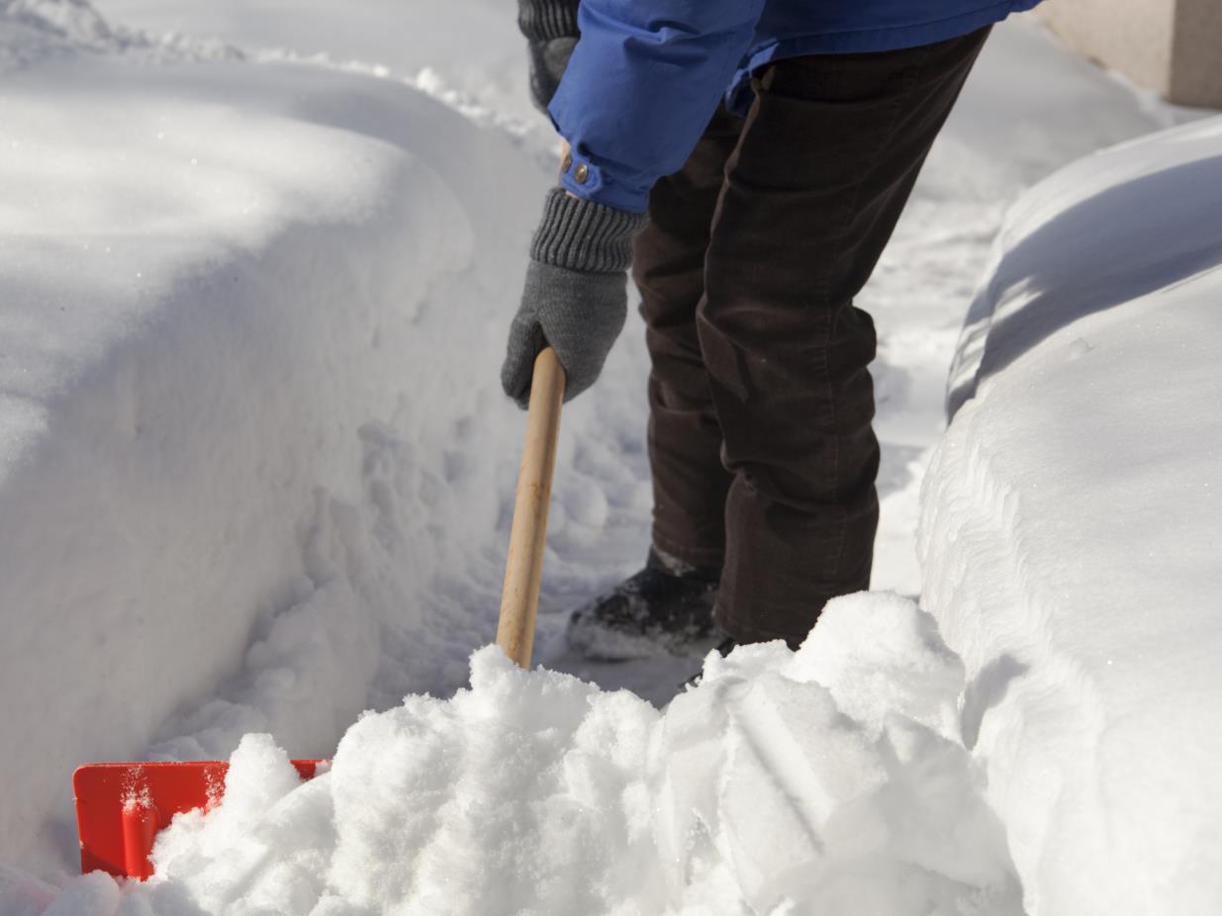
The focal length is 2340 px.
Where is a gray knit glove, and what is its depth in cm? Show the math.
Position in the image: (571, 293)
Edge pixels: (525, 407), (600, 204)
Span in pixels = sqrt((600 - 525)**2 + (407 - 204)**2) = 216 px
True span ~ 25.6 cm
Depth = focal length * true span / span in pixels = 2340 * 25.6 / 216 = 277.3 cm
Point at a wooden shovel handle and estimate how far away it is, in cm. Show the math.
Position in the image: (533, 511)
Edge pixels: (515, 659), (552, 348)
Span in pixels = sqrt((552 - 515)**2 + (659 - 348)**2) = 313 px
True span ~ 36.2 cm
Depth = focal length * true span / span in pixels = 2340 * 36.2 / 313 = 270.6 cm
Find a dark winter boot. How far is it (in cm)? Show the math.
Position in the image: (649, 613)
Edge pixels: (567, 640), (717, 591)
Span in pixels = sqrt((717 - 567)**2 + (640 - 591)**2) = 158 px
True span ~ 23.4 cm
Depth = focal length * true span / span in pixels = 2340 * 23.4 / 158 = 346.6 cm
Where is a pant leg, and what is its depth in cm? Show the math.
Position in the image: (812, 321)
Edge pixels: (761, 640), (847, 53)
Span in pixels = sqrt((847 - 761)**2 + (640 - 53)**2) = 593 px
True span ~ 72.7 cm
Depth = focal length * true span / span in pixels = 2340 * 72.7 / 593 = 286.9 cm
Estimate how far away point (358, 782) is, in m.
2.30
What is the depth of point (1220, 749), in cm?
179.9
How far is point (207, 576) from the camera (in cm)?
298.1
